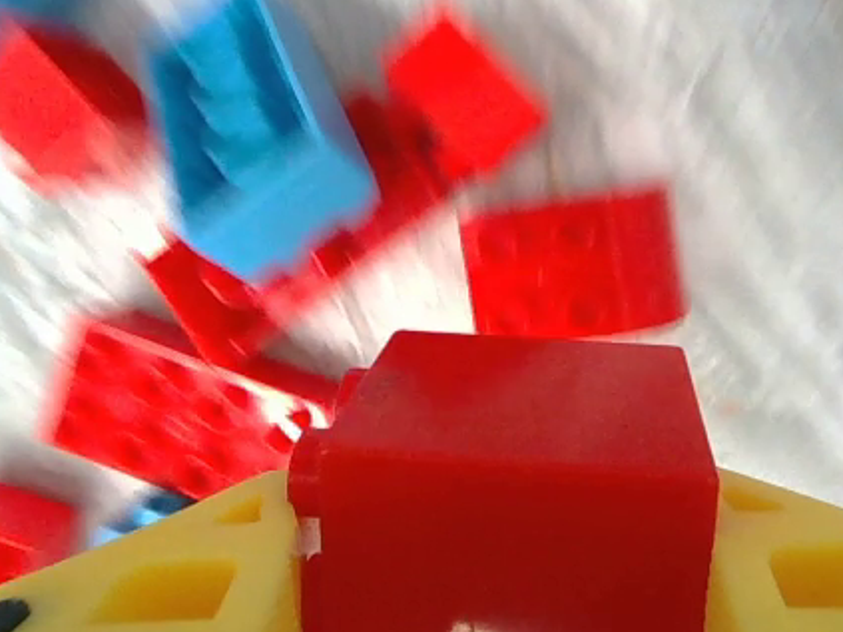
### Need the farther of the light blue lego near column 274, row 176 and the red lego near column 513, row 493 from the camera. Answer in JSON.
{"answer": "light blue lego"}

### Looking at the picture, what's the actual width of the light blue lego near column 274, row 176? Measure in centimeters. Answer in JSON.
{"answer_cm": 3.4}

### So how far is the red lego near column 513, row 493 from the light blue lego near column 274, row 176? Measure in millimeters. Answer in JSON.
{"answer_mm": 82}

